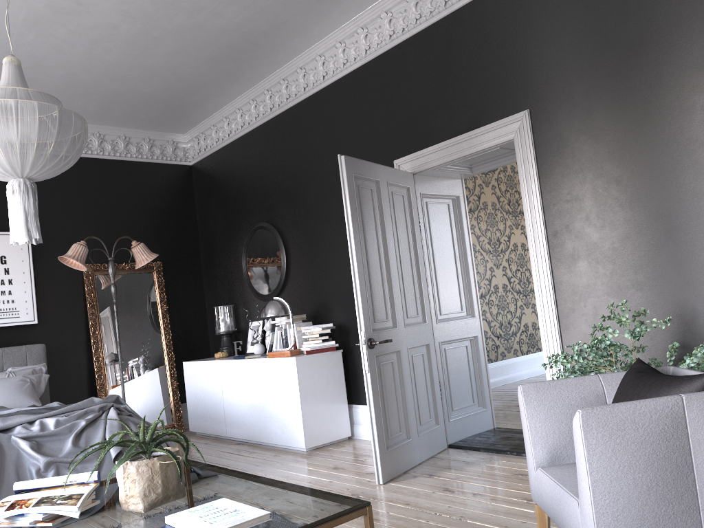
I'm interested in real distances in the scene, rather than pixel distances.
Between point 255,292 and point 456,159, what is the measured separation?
324cm

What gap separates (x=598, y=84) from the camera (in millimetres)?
4005

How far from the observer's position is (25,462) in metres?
4.27

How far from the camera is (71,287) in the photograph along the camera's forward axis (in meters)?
7.22

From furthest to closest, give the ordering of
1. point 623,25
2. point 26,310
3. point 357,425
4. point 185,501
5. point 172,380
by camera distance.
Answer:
1. point 172,380
2. point 26,310
3. point 357,425
4. point 623,25
5. point 185,501

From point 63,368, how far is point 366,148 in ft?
14.3

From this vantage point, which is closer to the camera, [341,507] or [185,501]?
[341,507]

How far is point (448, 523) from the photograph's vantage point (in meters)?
3.38

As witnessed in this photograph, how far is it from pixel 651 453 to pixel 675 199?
2.16m

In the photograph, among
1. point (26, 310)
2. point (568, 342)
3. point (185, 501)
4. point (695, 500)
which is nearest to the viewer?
point (695, 500)

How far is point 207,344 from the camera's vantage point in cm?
826

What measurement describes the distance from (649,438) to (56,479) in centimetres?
222

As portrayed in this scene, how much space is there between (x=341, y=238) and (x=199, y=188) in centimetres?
310

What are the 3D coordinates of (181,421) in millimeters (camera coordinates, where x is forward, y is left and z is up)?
(7678, 2143, -1834)

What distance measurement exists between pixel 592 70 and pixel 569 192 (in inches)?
31.7

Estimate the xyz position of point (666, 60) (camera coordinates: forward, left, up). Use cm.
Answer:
(368, -190, 130)

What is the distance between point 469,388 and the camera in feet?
18.2

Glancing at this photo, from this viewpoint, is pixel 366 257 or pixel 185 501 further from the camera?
pixel 366 257

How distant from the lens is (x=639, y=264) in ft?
12.7

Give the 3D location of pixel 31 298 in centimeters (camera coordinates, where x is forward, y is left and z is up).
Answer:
(689, 362, -25)

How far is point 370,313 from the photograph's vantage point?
174 inches

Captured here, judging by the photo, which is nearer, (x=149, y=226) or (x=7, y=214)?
(x=7, y=214)

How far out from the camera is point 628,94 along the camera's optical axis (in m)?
3.86
